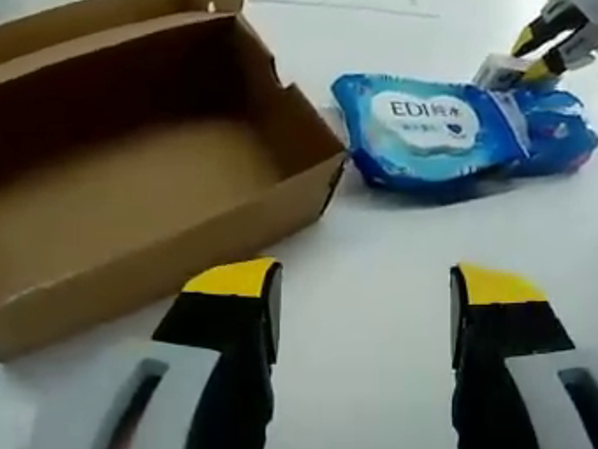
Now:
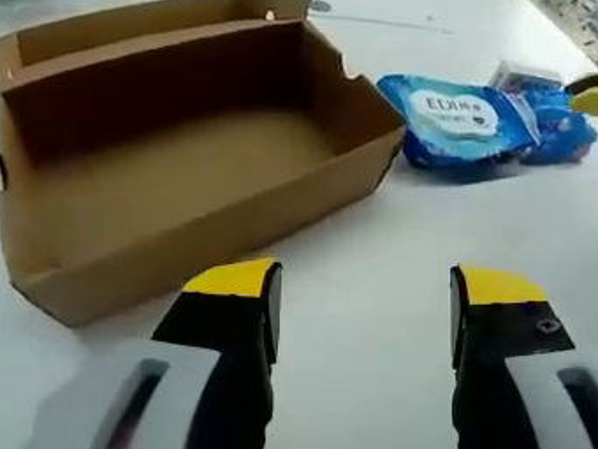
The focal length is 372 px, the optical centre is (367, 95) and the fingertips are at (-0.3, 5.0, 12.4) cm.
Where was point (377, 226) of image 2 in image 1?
[329, 255]
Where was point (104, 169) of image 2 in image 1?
[35, 195]
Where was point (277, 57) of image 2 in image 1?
[212, 56]
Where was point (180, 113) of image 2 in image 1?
[109, 126]
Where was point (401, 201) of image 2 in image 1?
[356, 227]
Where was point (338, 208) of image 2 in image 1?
[274, 240]
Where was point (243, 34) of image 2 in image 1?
[174, 32]
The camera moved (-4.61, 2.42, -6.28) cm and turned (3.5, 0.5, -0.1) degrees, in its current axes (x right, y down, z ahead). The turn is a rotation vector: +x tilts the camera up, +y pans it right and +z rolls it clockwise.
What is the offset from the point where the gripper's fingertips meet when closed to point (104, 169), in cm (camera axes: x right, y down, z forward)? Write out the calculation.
Same point in image 1: (35, 195)
Lens distortion: too large to triangulate
Estimated depth ≈ 25.4 cm
Right of the camera ≈ -22.3 cm
Down from the camera ≈ 6.3 cm
Offset = (right, down, depth) − fingertips = (-22.3, 6.3, 25.4) − (-0.3, 5.0, 12.4) = (-22.0, 1.3, 13.0) cm
Would closing now pinch that exact spot? no
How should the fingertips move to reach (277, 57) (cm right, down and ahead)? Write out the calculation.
Same point in image 1: (212, 56)
Lens distortion: too large to triangulate
Estimated depth ≈ 36.2 cm
Right of the camera ≈ -9.0 cm
Down from the camera ≈ -3.8 cm
Offset = (right, down, depth) − fingertips = (-9.0, -3.8, 36.2) − (-0.3, 5.0, 12.4) = (-8.7, -8.8, 23.8) cm
Would closing now pinch that exact spot? no
